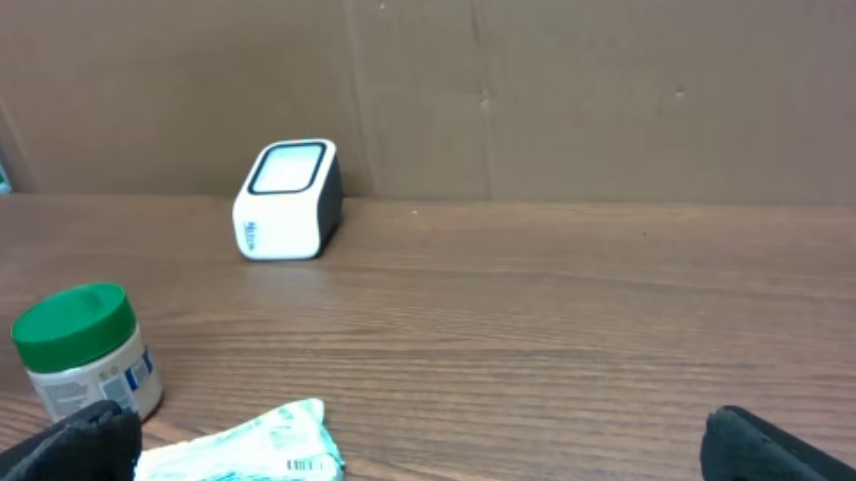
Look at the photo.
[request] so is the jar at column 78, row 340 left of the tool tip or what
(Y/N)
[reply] Y
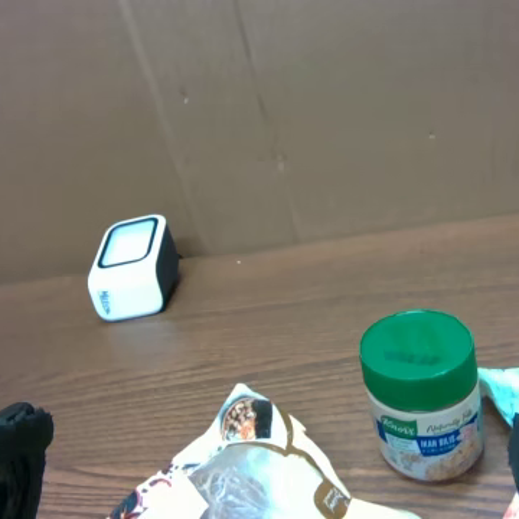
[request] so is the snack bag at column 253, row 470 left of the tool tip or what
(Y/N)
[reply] Y
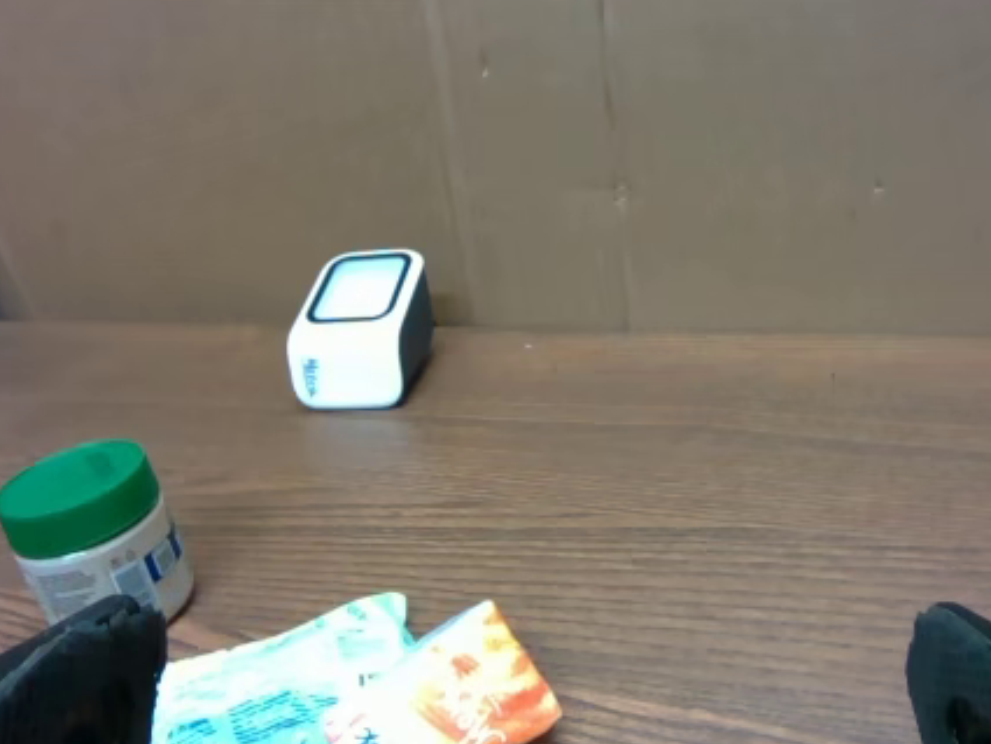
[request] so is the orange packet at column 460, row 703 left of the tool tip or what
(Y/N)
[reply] Y
